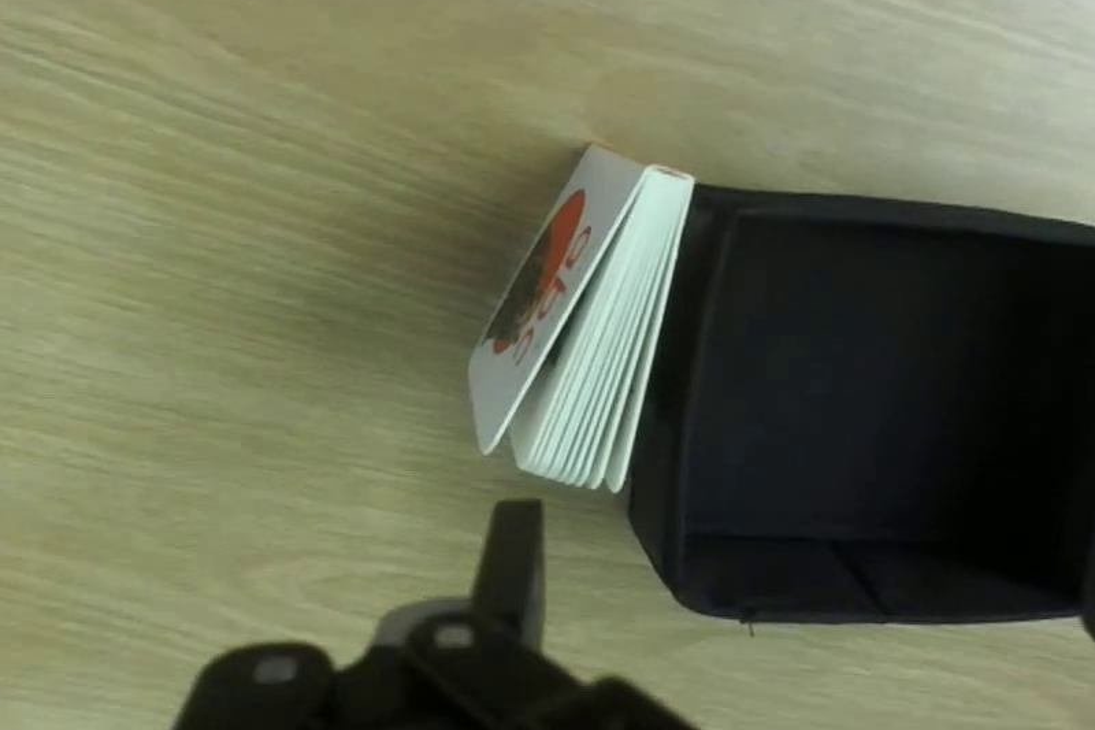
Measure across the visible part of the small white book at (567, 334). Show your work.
Physical size ≈ 10.0 cm
Edge pixels: (535, 475), (610, 150)
Size in pixels = √((610 − 535)² + (475 − 150)²) = 334 px
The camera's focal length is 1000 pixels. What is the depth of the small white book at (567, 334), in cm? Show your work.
Distance = focal length × physical size ÷ size in pixels = 1000 × 10.0 ÷ 334 = 29.9 cm
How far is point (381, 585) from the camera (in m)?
0.38
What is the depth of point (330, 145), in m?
0.33
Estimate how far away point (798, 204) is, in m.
0.31
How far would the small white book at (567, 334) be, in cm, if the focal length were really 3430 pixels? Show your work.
Distance = focal length × physical size ÷ size in pixels = 3430 × 10.0 ÷ 334 = 102.7 cm
